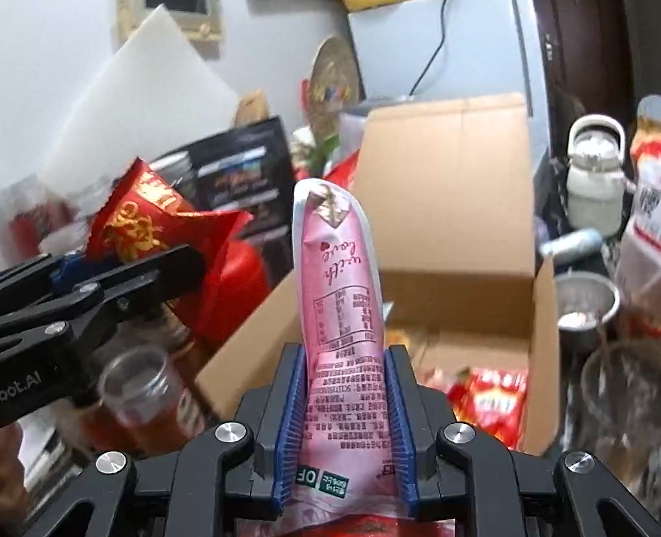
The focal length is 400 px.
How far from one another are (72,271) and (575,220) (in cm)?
65.8

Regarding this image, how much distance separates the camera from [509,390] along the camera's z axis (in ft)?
1.129

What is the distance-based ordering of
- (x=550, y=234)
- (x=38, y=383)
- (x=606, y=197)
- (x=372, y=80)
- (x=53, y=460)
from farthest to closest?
1. (x=372, y=80)
2. (x=550, y=234)
3. (x=606, y=197)
4. (x=53, y=460)
5. (x=38, y=383)

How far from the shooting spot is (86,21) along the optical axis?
41.4cm

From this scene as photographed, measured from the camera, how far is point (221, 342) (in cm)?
42.7

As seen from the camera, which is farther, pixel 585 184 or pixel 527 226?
pixel 585 184

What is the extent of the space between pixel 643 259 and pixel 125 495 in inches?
16.55

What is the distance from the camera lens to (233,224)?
0.158 m

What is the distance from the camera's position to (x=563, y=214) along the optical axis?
25.23 inches

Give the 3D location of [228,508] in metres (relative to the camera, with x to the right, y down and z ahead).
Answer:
(-0.020, 0.045, 0.064)

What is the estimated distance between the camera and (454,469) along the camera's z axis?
73 mm

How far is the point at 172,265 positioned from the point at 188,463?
0.286 ft

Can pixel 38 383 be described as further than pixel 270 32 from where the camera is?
No

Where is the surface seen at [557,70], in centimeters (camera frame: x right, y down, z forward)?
(205.5, -178.4, 289.0)

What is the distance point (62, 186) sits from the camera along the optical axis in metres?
0.412

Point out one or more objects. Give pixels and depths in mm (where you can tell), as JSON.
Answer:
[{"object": "drinking glass", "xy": [634, 391]}, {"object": "white fridge", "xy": [445, 47], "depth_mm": 891}, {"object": "metal bowl", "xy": [581, 307], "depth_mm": 407}, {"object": "white kettle", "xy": [594, 177], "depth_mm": 493}, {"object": "pink pouch", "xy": [344, 300], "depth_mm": 124}, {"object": "red bag", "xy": [159, 222], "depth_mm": 154}]

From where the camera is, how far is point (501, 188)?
0.419 metres

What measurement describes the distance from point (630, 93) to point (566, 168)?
309.4 centimetres
